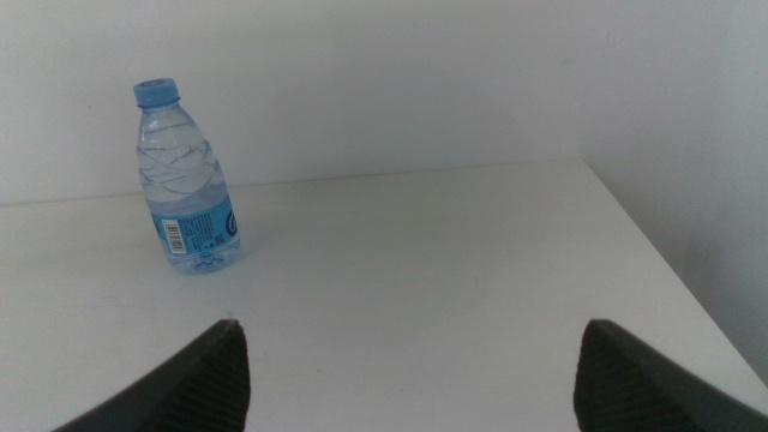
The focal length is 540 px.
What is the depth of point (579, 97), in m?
0.60
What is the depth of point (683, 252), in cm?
69.3
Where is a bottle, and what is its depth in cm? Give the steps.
Pixel: (180, 169)
Edges: (154, 80), (208, 272)
Size in the image = sqrt((208 - 154)^2 + (272 - 80)^2) = 199 px
Actual size ≈ 16.5 cm
Depth = focal length * actual size / size in the image = 540 * 16.5 / 199 = 44.8 cm
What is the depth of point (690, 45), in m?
0.57
